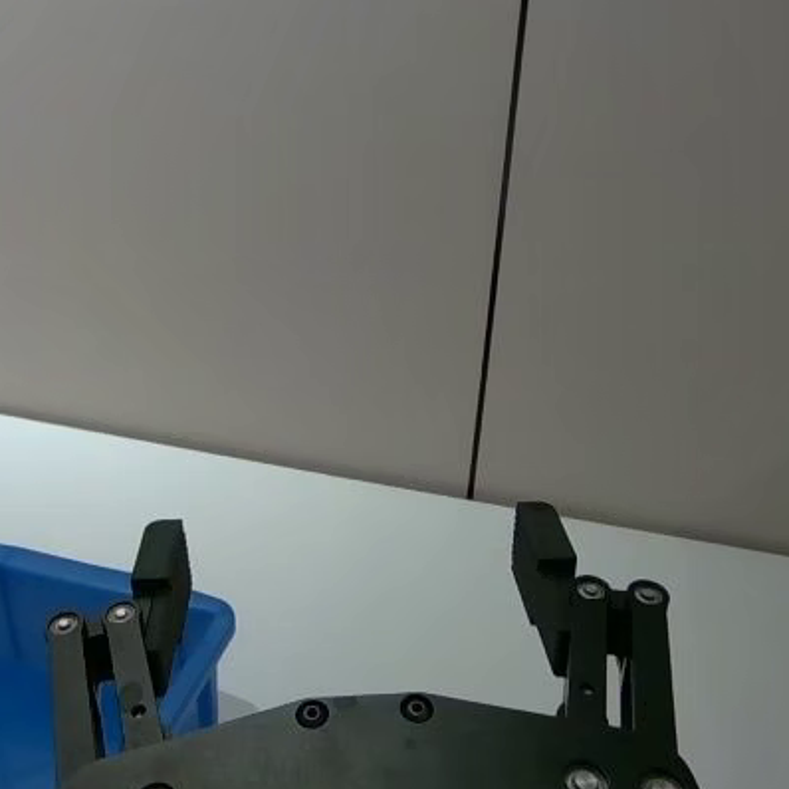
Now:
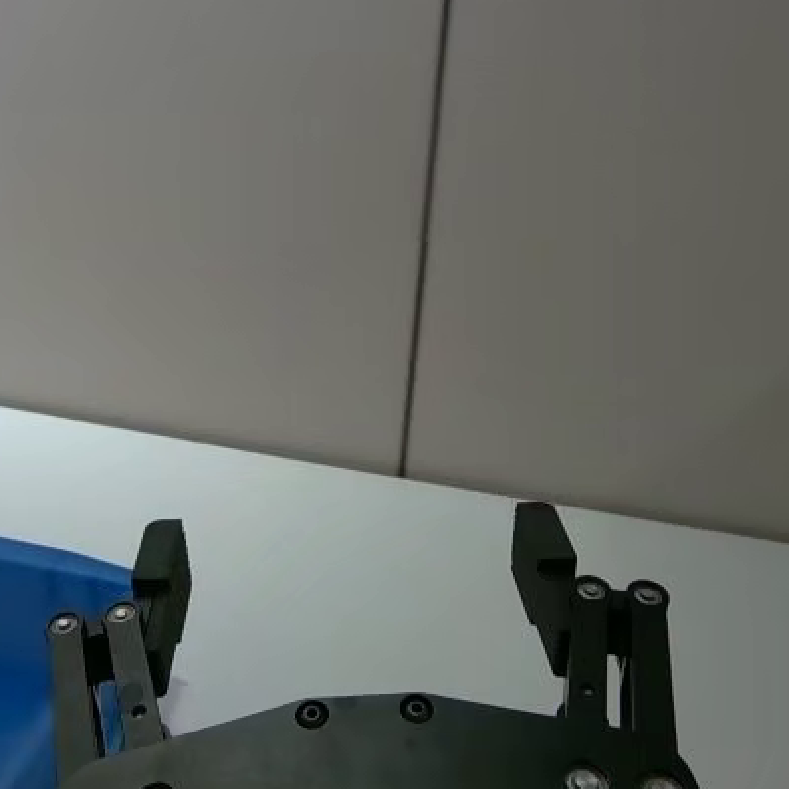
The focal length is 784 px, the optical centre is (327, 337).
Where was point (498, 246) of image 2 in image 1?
[572, 266]
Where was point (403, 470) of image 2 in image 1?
[471, 492]
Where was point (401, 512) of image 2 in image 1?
[472, 536]
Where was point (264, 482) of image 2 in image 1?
[332, 504]
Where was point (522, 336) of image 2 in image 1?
[596, 356]
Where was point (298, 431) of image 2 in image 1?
[364, 452]
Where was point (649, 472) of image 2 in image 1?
[728, 496]
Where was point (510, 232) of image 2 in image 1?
[584, 252]
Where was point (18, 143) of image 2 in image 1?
[88, 168]
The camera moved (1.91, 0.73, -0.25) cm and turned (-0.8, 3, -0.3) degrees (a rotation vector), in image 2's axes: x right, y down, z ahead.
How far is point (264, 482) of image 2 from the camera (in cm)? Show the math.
Match in image 1: (332, 504)
Lens distortion: small
Corrected for the turn = (332, 504) rotated by (0.8, -3, 0.3) degrees = (290, 493)
Shift in x = 290 - 264 = 26 px
Pixels from centre = 290 - 327 = -37 px
Depth = (focal length * move right - pixels from centre * move ahead) / shift = (784 * 1.91 - (-37) * (-0.25)) / 26 = (1497.44 - 9.25) / 26 = 1488.19 / 26 = 57.2 cm
